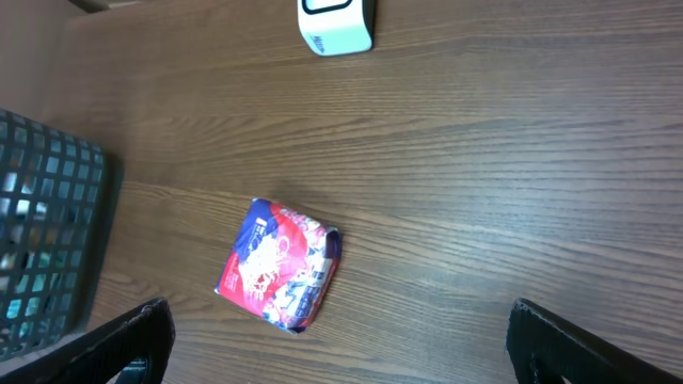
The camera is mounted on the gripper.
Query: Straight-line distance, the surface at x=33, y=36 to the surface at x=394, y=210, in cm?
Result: approx 98.0 cm
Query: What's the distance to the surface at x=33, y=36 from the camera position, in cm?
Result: Looks like 82.3 cm.
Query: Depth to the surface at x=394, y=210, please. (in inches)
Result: Looks like 16.2 in.
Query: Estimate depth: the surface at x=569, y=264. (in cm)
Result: It's about 32.9 cm away.
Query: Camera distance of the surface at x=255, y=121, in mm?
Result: About 529 mm.
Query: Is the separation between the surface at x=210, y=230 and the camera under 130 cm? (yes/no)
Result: Yes
